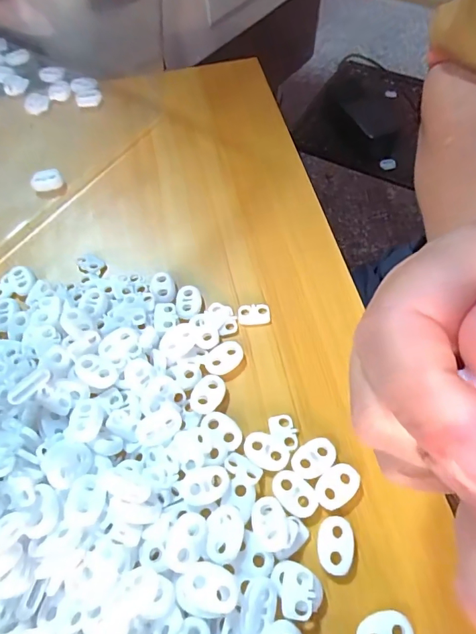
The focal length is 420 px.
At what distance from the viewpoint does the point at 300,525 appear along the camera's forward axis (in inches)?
7.41

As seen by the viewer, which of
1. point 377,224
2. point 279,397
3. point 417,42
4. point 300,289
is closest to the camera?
point 279,397

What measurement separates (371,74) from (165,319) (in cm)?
68.1

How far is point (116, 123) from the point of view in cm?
34.9

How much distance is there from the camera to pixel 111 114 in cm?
35.4

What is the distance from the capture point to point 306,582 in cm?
17.3

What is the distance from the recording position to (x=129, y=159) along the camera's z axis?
12.94 inches

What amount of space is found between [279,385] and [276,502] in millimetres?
59

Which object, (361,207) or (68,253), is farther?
(361,207)

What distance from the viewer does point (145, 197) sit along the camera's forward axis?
0.311 m

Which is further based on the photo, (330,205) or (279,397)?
(330,205)

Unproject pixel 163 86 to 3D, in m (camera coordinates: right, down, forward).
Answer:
(-0.064, -0.200, 0.364)

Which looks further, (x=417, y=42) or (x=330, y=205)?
(x=417, y=42)

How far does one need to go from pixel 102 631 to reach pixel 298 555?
0.082m

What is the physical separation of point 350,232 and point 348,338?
2.569ft

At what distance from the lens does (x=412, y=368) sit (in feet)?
0.289

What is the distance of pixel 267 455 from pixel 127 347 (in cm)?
9.2

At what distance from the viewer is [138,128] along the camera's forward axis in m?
0.343

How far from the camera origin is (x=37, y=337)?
22.6cm

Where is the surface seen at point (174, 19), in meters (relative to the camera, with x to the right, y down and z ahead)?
(-0.103, -0.486, 0.684)

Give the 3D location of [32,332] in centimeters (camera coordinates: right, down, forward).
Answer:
(-11.1, 0.8, 22.7)

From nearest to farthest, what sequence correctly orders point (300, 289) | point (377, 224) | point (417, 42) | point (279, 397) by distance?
1. point (279, 397)
2. point (300, 289)
3. point (377, 224)
4. point (417, 42)

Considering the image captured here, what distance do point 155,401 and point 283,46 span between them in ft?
3.385
